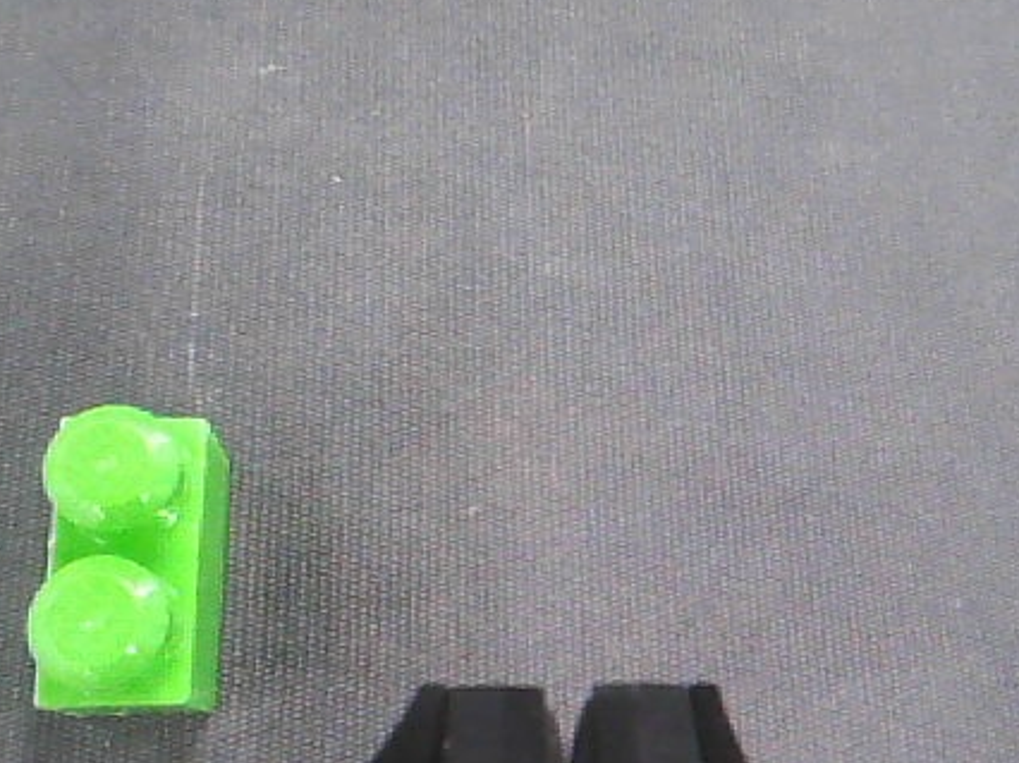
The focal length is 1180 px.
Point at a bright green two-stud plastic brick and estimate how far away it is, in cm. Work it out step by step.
Position in the image: (135, 565)
Opposite edges: (118, 710), (140, 410)
Apparent span = √((140 - 118)² + (710 - 410)²) = 301 px
Physical span ≈ 6.3 cm
Distance from the camera = focal length · physical span / apparent span = 1180 · 6.3 / 301 = 24.7 cm
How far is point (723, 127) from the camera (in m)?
0.342
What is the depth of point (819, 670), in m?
0.301
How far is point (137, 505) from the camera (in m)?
0.245
